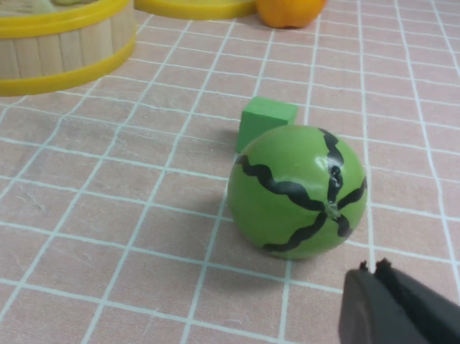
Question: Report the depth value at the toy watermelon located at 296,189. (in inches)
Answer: It's 9.1 inches away.

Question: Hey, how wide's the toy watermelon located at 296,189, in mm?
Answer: 75 millimeters

